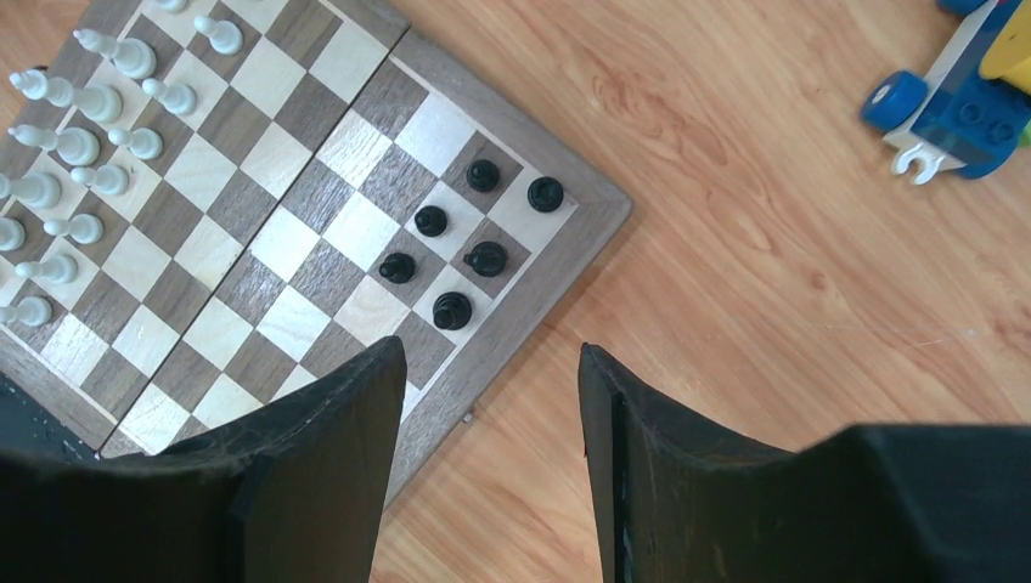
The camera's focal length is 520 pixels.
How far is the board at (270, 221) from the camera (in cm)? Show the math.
Actual span ≈ 28.5 cm
Edges: (92, 446), (418, 35)
Span in pixels = √((418 − 92)² + (446 − 35)²) = 525 px
Depth = focal length × actual span ÷ span in pixels = 520 × 28.5 ÷ 525 = 28.2 cm
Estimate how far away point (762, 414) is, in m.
0.28
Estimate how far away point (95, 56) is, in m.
0.27
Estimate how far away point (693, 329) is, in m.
0.28
